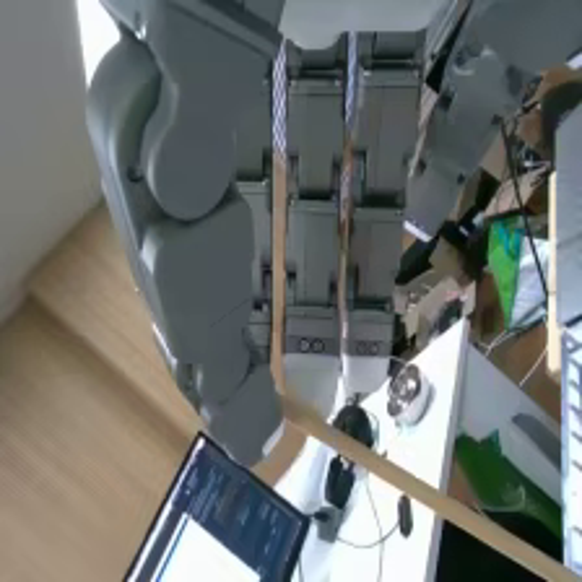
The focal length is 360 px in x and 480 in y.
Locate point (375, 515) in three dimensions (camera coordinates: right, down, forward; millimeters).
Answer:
(176, 371, 772)

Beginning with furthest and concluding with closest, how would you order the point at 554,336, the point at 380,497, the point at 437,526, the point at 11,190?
the point at 11,190, the point at 380,497, the point at 437,526, the point at 554,336

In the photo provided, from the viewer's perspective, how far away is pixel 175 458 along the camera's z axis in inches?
93.95

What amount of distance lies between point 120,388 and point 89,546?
28.54 inches

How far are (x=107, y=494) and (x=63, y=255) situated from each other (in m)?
1.288

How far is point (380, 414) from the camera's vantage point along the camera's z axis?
0.998 meters

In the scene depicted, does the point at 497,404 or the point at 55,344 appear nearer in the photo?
the point at 497,404

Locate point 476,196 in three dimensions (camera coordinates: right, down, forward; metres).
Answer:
(1.148, -0.446, 2.235)

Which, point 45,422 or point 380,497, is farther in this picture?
point 45,422

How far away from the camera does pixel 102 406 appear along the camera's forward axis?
235.7 cm

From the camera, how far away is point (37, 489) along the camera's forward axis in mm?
2084

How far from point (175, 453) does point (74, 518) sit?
61.5 centimetres

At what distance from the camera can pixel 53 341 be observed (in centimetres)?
241.1

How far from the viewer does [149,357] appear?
2.425m

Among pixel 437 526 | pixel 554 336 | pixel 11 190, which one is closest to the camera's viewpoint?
pixel 554 336

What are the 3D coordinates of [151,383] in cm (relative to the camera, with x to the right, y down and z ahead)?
(-95.3, 47.0, 236.9)

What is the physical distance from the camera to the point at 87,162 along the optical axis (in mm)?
2481

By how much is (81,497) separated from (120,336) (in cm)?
77.0

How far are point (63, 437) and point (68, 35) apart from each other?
1.784 meters

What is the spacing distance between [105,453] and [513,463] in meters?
2.261

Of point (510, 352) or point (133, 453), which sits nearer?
point (510, 352)

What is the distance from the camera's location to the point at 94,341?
2.360 m

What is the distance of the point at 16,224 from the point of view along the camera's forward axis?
2.140 meters
